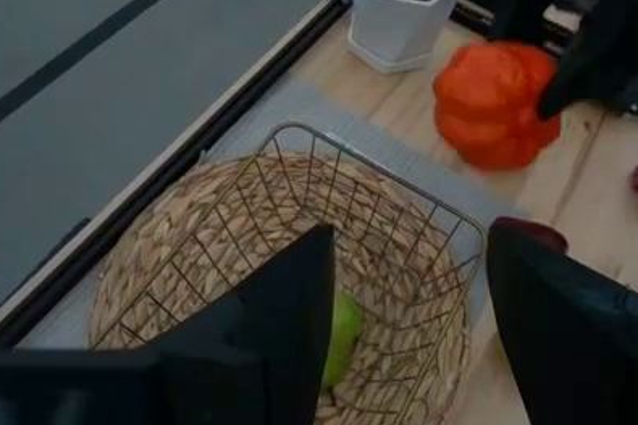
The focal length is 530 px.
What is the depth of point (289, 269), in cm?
8.2
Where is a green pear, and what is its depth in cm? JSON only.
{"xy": [346, 320], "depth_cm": 47.8}
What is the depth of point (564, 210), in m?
0.64
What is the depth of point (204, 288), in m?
0.53
